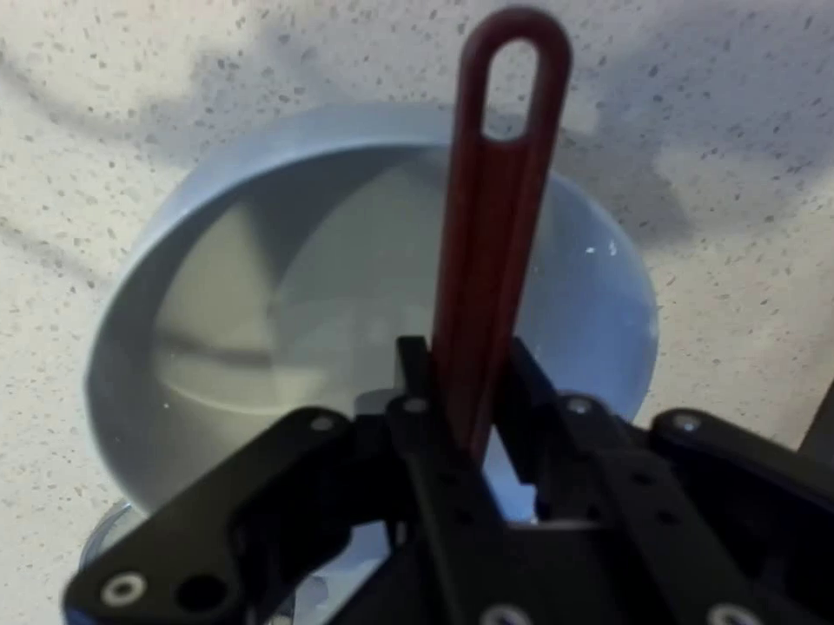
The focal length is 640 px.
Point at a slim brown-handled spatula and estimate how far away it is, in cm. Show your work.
Pixel: (491, 243)
Edges: (444, 221), (533, 239)
Size in the image = √((533 − 444)² + (239 − 221)²) = 91 px
Actual size ≈ 2.0 cm
Distance = focal length × actual size ÷ size in the image = 640 × 2.0 ÷ 91 = 14.1 cm
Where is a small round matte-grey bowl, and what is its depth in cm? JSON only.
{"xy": [337, 279], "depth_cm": 24.5}
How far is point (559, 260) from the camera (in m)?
0.222
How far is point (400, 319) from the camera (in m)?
0.260
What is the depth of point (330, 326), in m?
0.257
